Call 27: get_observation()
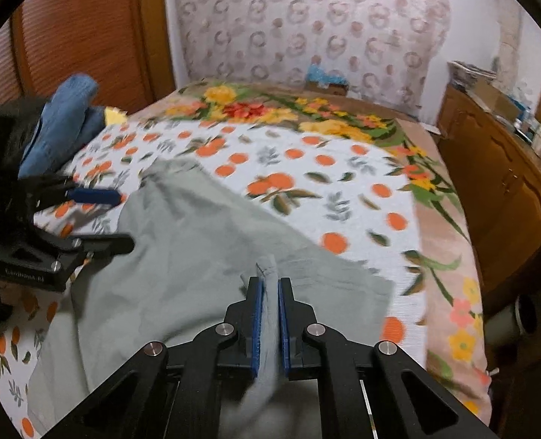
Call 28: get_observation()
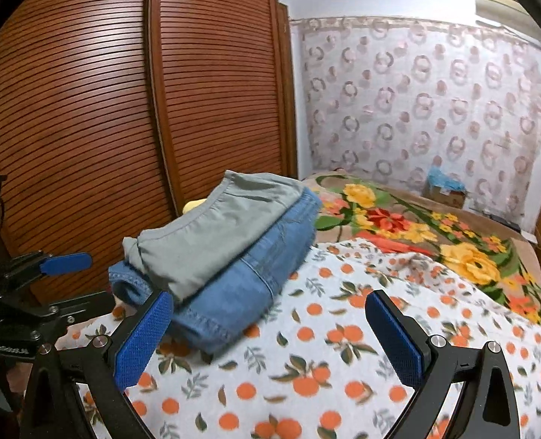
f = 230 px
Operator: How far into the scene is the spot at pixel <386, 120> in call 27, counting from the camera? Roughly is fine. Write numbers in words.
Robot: one hundred four centimetres
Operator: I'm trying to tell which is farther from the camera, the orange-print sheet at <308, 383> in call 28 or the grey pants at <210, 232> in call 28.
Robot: the grey pants
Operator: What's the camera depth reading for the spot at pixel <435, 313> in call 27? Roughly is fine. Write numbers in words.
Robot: thirty-seven centimetres
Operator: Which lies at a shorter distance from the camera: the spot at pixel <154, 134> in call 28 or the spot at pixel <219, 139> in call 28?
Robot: the spot at pixel <154, 134> in call 28
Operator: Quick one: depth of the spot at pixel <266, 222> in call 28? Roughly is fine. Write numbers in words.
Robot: thirty-one centimetres
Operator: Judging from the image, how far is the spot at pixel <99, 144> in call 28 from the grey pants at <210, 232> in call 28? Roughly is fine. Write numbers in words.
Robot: sixty-five centimetres
